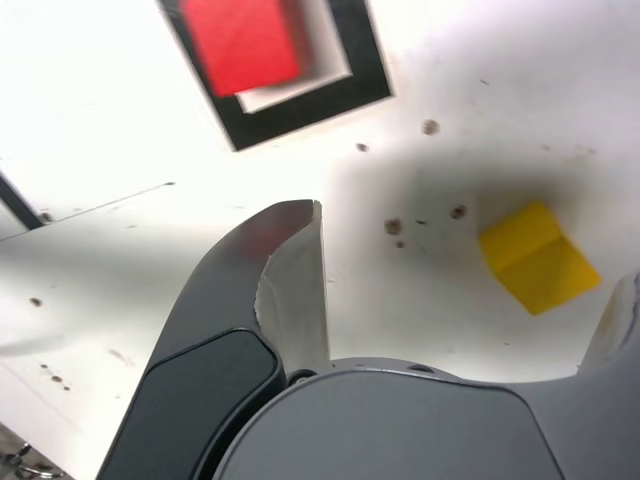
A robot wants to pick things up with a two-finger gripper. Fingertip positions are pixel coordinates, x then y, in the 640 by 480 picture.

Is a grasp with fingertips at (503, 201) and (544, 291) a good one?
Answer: Yes

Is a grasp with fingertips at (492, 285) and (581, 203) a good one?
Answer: Yes

